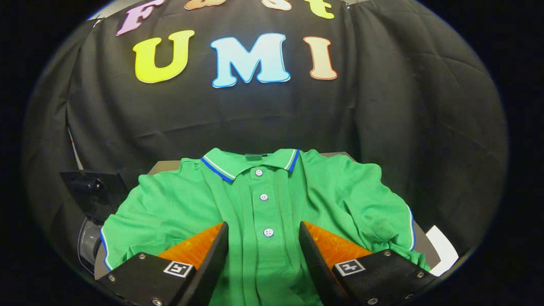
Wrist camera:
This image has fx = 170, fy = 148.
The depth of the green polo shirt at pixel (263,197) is 0.19m.
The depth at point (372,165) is 0.23m.
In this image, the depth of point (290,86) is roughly 0.73m.
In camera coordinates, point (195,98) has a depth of 0.66m.
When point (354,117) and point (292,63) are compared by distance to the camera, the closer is point (292,63).
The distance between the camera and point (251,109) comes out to 0.74m.
